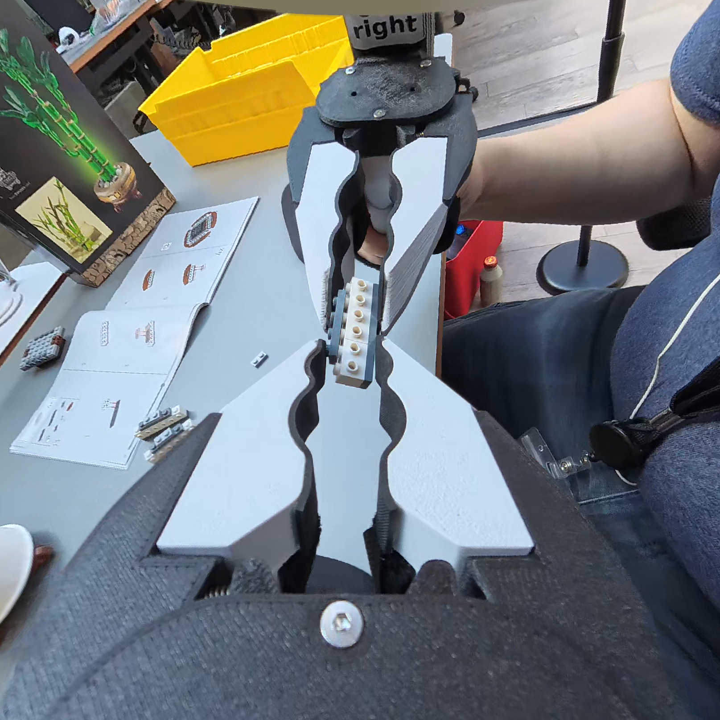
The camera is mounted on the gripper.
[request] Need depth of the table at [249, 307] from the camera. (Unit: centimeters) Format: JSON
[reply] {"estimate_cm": 38.7}
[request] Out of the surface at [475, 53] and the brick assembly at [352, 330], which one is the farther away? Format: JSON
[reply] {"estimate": "surface at [475, 53]"}
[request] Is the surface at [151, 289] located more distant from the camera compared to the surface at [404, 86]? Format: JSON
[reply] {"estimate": true}
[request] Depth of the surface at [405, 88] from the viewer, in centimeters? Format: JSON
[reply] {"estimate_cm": 18.9}
